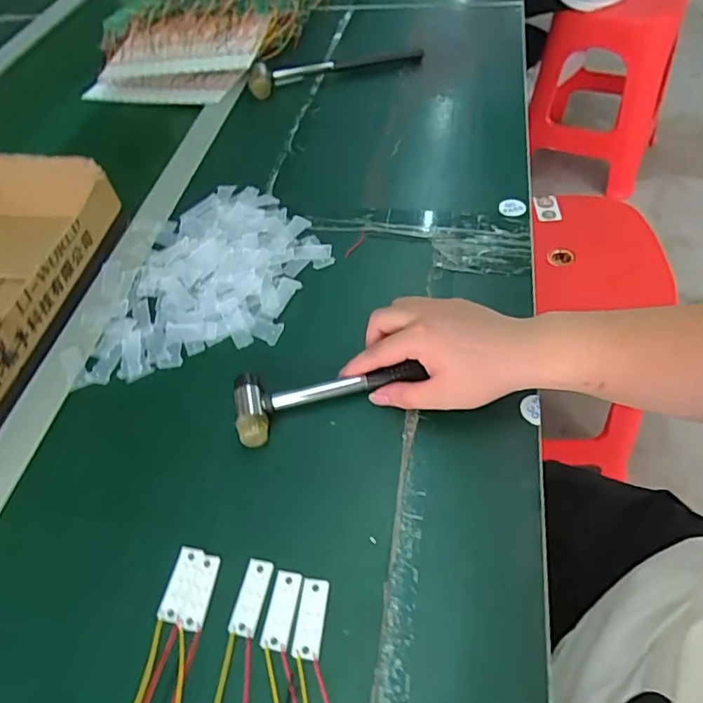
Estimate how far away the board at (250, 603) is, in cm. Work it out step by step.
Endpoints: (262, 560), (239, 636)
Actual span ≈ 5.3 cm
Span in pixels = √((262 − 239)² + (636 − 560)²) = 79 px
Focal length ≈ 550 px
Distance = focal length × actual span ÷ span in pixels = 550 × 5.3 ÷ 79 = 36.9 cm
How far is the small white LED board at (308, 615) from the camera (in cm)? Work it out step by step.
Endpoints: (318, 579), (304, 660)
Actual span ≈ 5.3 cm
Span in pixels = √((318 − 304)² + (660 − 579)²) = 82 px
Distance = focal length × actual span ÷ span in pixels = 550 × 5.3 ÷ 82 = 35.5 cm
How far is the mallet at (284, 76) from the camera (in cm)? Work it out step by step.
Endpoints: (248, 75), (421, 61)
Actual span ≈ 25.4 cm
Span in pixels = √((421 − 248)² + (75 − 61)²) = 174 px
Distance = focal length × actual span ÷ span in pixels = 550 × 25.4 ÷ 174 = 80.3 cm
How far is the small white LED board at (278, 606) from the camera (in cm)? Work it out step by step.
Endpoints: (291, 572), (271, 651)
Actual span ≈ 5.3 cm
Span in pixels = √((291 − 271)² + (651 − 572)²) = 81 px
Distance = focal length × actual span ÷ span in pixels = 550 × 5.3 ÷ 81 = 36.0 cm
